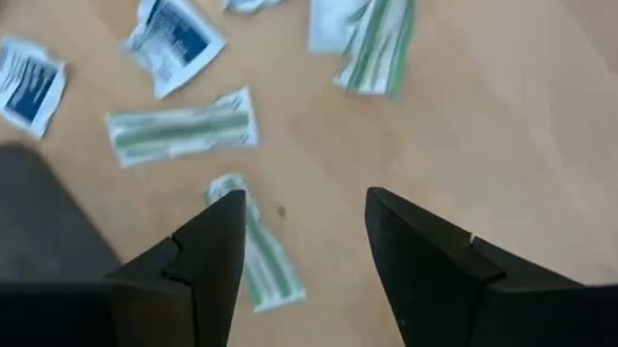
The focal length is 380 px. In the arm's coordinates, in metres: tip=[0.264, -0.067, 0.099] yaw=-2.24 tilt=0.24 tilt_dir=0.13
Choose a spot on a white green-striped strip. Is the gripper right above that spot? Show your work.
White green-striped strip: at (153, 136)
Spot straight below the gripper: (319, 138)
Gap right in the picture ≈ -0.096 m
Gap up in the picture ≈ -0.002 m
Picture right, in the arm's axes = (cos(yaw), sin(yaw)) = (cos(-2.24), sin(-2.24)) = (-0.620, -0.784)
Picture up, in the arm's axes = (-sin(yaw), cos(yaw)) = (0.784, -0.620)
Move = gap right × picture right + gap up × picture up = -0.096 × (-0.620, -0.784) + (-0.002) × (0.784, -0.620) = (0.058, 0.077) m
Goal = tip + move = (0.264, -0.067) + (0.058, 0.077) = (0.322, 0.010) m
Length of the move = √(0.058² + 0.077²) = 0.096 m
Lined up (within 0.02 m)? 0.096 ≥ 0.02, so no
